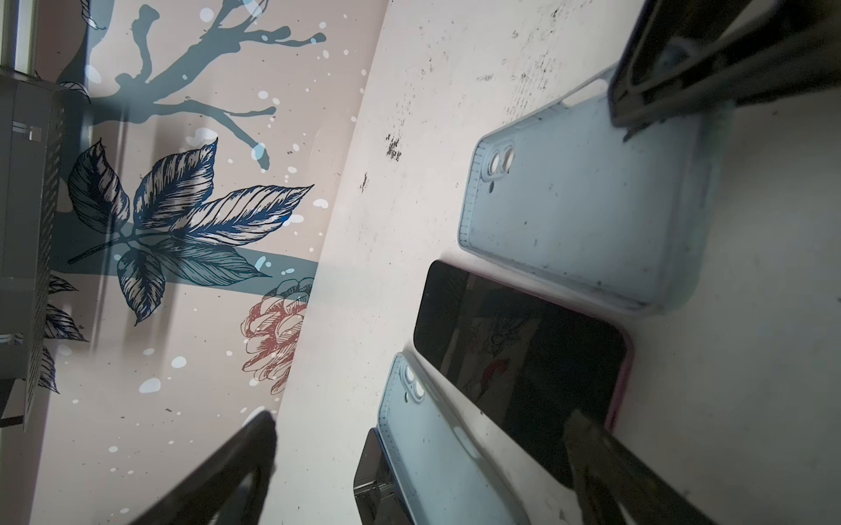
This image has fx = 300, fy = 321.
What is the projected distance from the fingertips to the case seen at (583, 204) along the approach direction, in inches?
2.0 in
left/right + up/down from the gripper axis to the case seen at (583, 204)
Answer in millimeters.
right by 67 mm, then up by 52 mm
